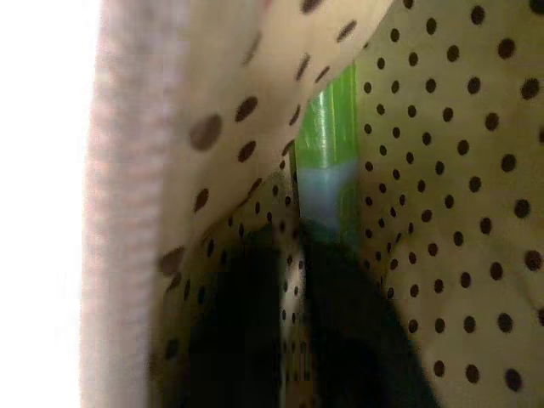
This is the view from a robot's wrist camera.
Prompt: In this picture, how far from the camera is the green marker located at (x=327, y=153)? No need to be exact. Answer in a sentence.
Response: From the viewpoint of this photo, the green marker located at (x=327, y=153) is 10 cm away.

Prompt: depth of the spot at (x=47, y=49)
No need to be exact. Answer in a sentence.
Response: The depth at the spot at (x=47, y=49) is 5 cm.

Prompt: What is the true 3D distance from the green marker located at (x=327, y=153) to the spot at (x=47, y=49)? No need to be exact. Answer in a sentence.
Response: Taking depth into account, the green marker located at (x=327, y=153) and the spot at (x=47, y=49) are 7 cm apart.

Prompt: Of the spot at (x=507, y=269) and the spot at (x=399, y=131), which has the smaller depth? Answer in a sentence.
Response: From the camera's viewpoint, the closer of the spot at (x=507, y=269) and the spot at (x=399, y=131) is the spot at (x=507, y=269).

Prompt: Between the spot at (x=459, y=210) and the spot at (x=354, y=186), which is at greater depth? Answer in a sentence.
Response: Checking the spot at (x=459, y=210) against the spot at (x=354, y=186), the farther from the camera turns out to be the spot at (x=354, y=186).

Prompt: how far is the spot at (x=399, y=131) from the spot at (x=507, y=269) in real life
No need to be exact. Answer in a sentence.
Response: Measured point to point, the spot at (x=507, y=269) and the spot at (x=399, y=131) are 4 cm apart.

